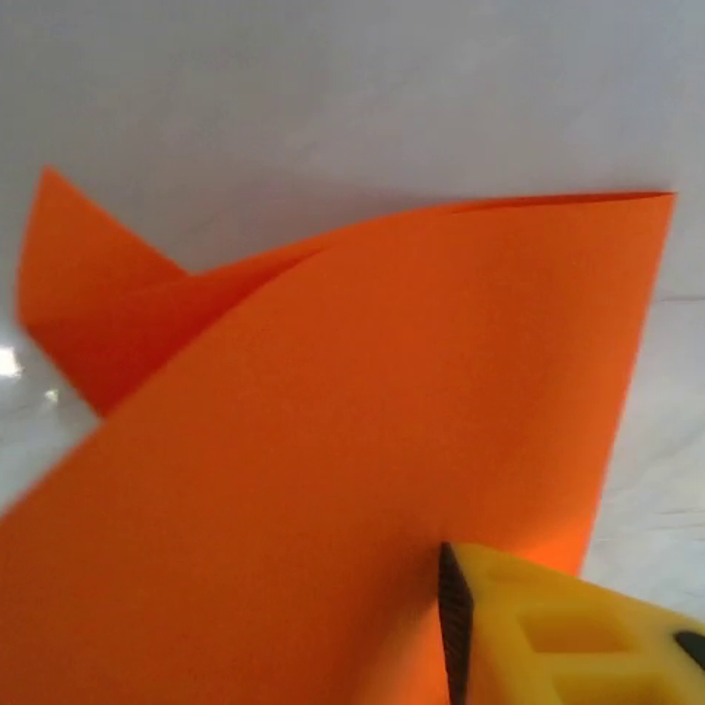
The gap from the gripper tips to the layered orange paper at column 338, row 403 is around 3.3 cm.
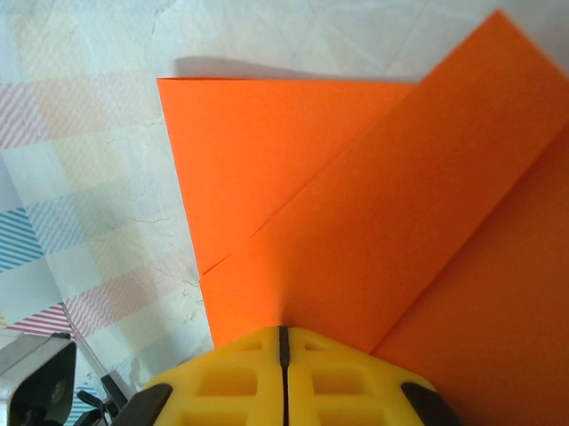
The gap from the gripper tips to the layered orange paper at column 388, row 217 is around 5.2 cm.
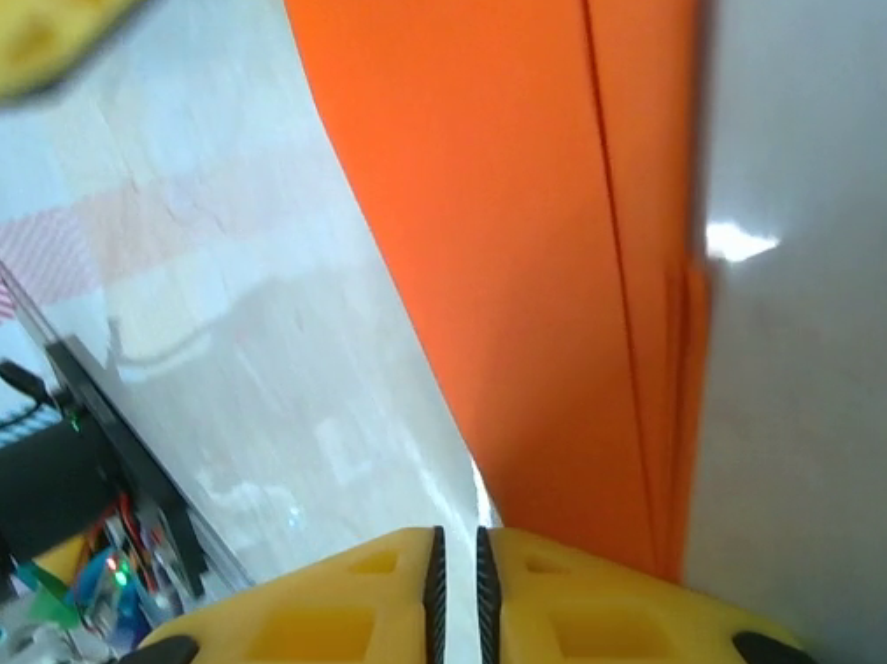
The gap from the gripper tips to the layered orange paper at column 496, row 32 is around 6.7 cm.
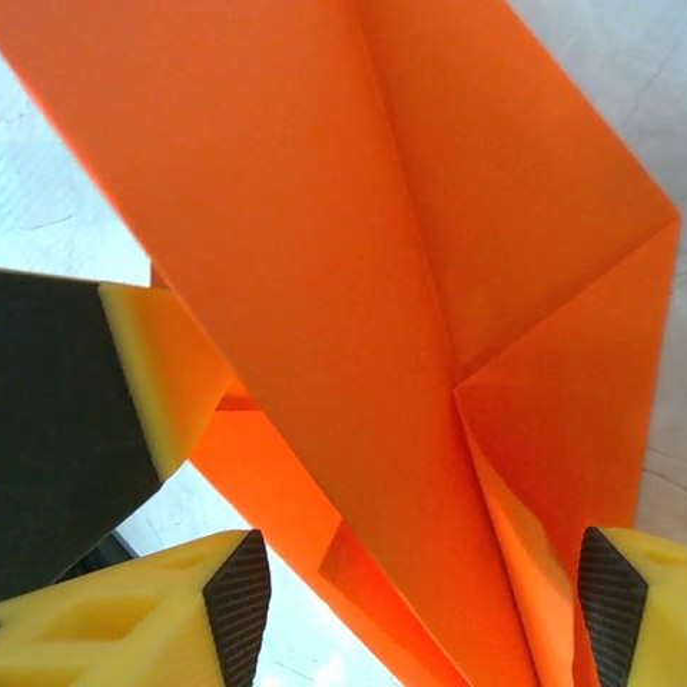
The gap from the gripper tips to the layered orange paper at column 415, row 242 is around 5.7 cm.
